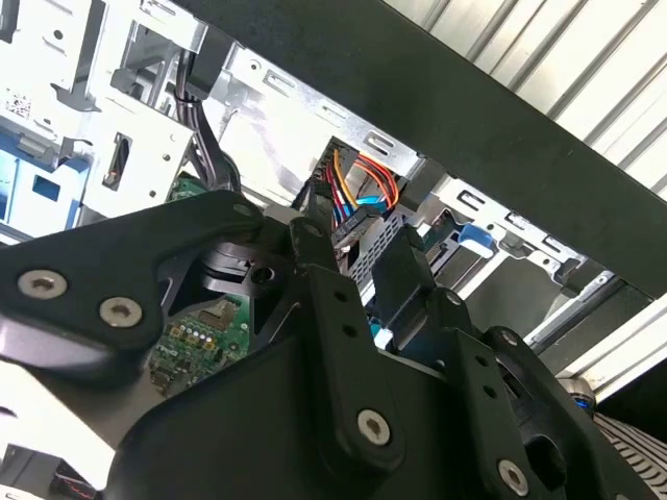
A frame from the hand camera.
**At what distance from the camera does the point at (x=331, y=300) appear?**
The point at (x=331, y=300) sits about 87 mm away.

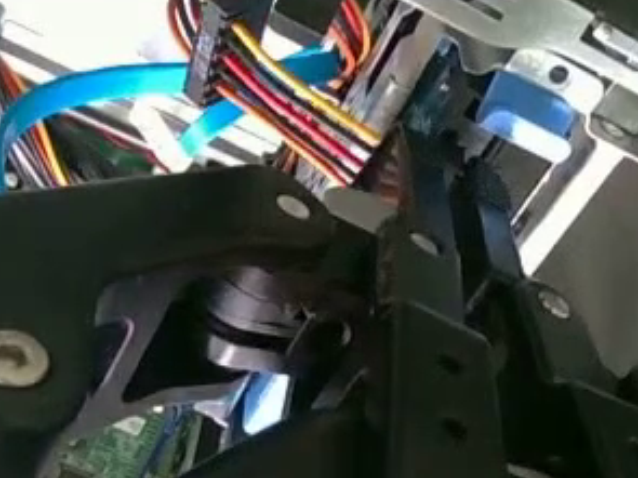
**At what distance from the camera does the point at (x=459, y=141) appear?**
The point at (x=459, y=141) sits about 159 mm away.

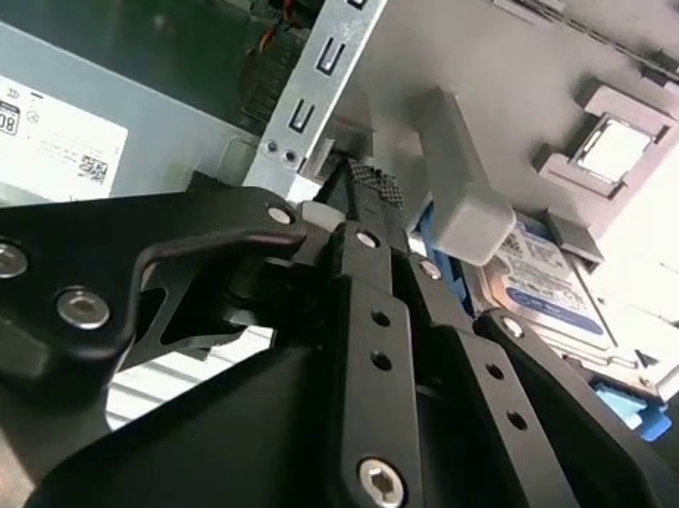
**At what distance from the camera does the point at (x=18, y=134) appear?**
The point at (x=18, y=134) sits about 209 mm away.

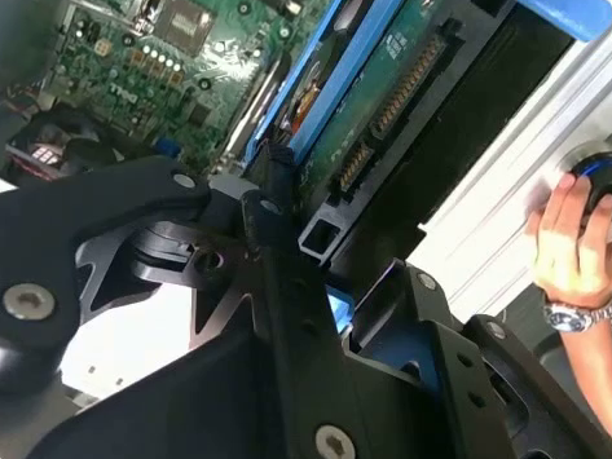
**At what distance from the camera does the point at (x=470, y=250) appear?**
The point at (x=470, y=250) sits about 565 mm away.

